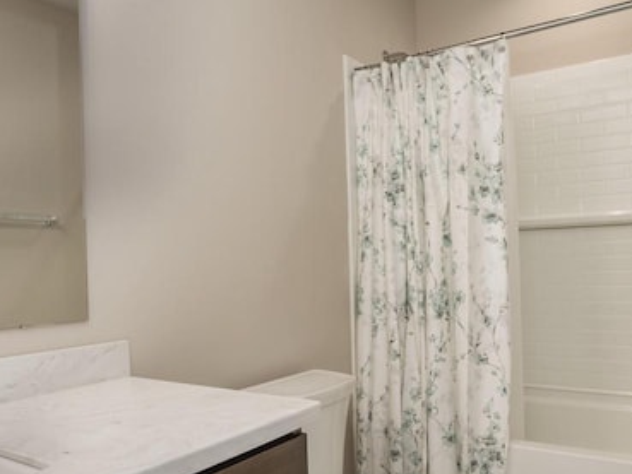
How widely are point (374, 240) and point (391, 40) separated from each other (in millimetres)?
1226

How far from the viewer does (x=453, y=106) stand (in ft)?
7.23

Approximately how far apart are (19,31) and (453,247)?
1.52 metres

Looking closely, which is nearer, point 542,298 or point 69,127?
point 69,127

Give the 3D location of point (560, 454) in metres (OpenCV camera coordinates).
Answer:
(0.83, 0.74, 2.05)

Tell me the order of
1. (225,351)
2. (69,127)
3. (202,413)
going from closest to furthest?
(202,413)
(69,127)
(225,351)

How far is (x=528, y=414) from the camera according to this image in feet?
9.42

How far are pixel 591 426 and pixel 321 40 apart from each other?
2.08m

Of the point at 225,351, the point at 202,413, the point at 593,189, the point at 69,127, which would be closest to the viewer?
the point at 202,413

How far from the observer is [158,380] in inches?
56.8

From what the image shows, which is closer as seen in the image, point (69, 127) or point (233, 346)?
point (69, 127)

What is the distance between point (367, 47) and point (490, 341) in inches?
58.1

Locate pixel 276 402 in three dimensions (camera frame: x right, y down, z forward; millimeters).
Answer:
(-75, 314, 1091)

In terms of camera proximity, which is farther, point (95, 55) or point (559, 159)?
point (559, 159)

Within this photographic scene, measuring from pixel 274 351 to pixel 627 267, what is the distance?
171 cm

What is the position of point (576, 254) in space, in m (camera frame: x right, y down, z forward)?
(1.20, 0.09, 2.88)

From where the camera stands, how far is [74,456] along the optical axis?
79 centimetres

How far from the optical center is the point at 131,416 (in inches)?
39.7

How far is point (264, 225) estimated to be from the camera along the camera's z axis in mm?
2070

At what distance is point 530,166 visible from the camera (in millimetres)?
3025

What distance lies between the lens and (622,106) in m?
2.85

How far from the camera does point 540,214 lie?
2.97 meters

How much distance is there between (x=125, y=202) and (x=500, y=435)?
58.5 inches
